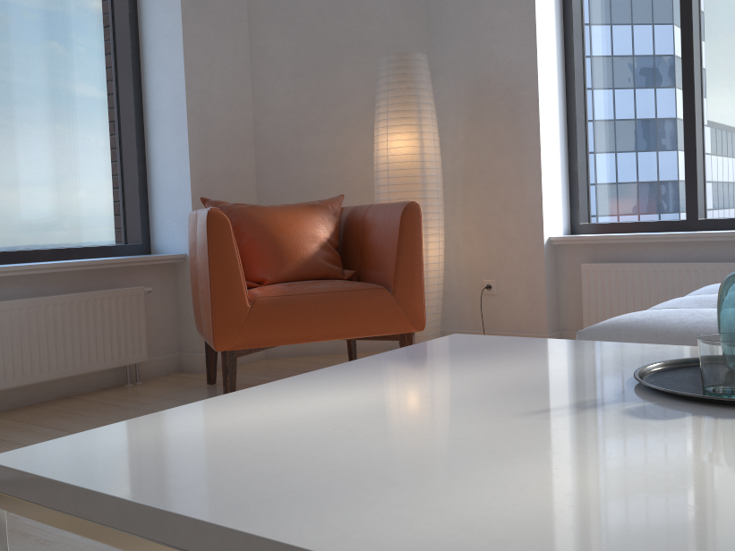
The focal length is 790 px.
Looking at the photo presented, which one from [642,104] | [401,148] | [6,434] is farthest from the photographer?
[642,104]

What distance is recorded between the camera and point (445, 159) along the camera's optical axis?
4385 millimetres

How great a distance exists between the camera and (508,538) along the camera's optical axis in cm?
64

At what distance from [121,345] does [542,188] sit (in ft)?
7.23

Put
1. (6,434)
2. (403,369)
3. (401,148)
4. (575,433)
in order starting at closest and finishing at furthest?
(575,433)
(403,369)
(6,434)
(401,148)

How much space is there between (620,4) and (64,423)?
3.40 meters

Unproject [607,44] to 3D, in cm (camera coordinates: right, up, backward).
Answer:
(130, 126, -424)

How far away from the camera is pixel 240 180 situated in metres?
4.22

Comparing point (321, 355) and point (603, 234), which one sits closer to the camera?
point (603, 234)

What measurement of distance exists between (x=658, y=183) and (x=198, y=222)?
242 cm

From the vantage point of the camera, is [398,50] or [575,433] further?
[398,50]

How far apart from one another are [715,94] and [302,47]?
217 centimetres

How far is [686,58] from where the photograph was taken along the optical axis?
3.88m

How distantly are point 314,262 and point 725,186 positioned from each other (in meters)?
2.14

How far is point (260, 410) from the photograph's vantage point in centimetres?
115

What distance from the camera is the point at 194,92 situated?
3.97 m

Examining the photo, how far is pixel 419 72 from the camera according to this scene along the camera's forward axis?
3906mm

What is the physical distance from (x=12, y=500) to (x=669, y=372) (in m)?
0.95

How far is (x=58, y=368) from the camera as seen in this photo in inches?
136

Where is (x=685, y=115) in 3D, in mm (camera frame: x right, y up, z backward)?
(1588, 798, -3899)

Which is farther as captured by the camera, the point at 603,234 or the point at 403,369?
the point at 603,234

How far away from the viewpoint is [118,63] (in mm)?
4148

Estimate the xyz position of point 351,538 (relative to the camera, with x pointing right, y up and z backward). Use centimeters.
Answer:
(-1, -22, -67)
